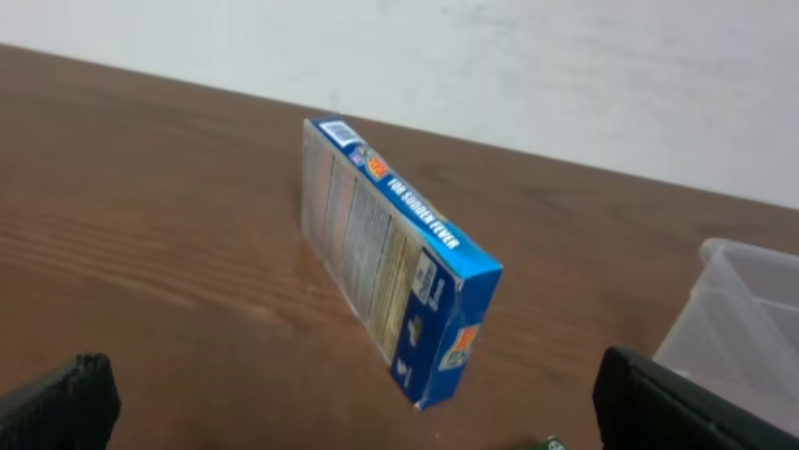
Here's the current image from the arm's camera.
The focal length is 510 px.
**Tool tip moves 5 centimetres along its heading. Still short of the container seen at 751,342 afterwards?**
yes

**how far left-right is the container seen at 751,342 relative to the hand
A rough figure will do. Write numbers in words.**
right by twenty centimetres

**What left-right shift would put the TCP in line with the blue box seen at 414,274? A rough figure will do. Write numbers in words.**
right by four centimetres

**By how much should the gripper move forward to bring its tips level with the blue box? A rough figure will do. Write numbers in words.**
fifteen centimetres

